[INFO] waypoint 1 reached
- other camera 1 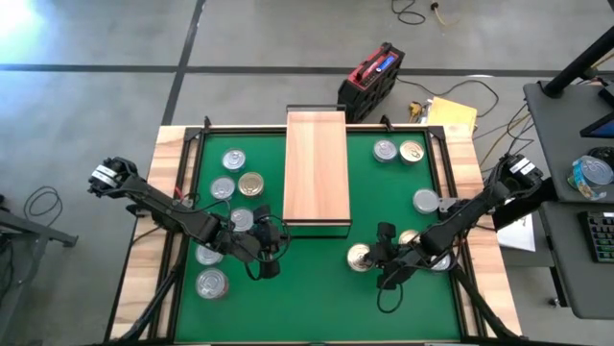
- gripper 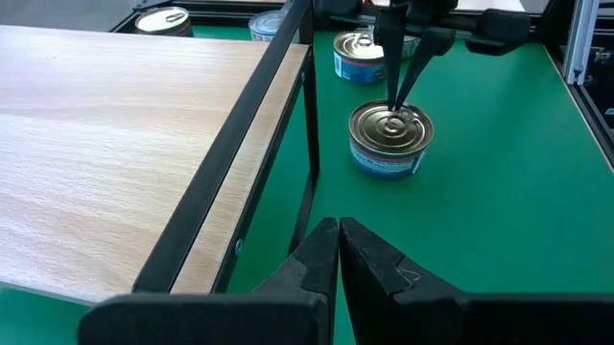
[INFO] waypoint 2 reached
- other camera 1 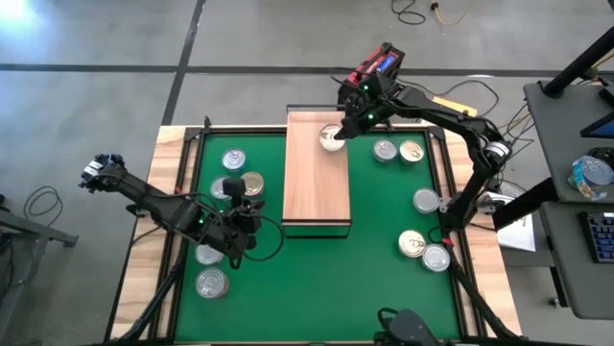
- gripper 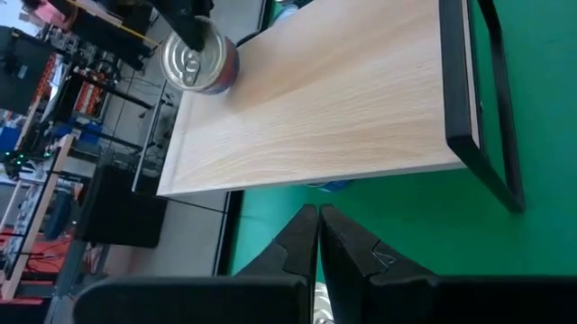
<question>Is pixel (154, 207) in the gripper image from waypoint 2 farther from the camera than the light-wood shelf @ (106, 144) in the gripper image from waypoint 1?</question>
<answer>Yes.</answer>
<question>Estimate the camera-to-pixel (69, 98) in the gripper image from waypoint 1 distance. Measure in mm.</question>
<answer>194 millimetres.</answer>
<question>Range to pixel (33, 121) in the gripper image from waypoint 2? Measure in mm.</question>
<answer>2569 millimetres.</answer>
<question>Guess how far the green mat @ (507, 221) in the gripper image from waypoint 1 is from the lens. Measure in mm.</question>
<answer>289 millimetres.</answer>
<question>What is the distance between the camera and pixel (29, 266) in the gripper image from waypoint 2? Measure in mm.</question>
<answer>2411 millimetres.</answer>
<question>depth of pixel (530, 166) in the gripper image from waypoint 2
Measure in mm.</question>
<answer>254 millimetres.</answer>
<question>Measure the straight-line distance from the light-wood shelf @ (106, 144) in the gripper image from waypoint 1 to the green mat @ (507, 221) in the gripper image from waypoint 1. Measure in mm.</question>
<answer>325 millimetres.</answer>
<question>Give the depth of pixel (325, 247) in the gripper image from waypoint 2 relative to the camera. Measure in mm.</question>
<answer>88 millimetres.</answer>
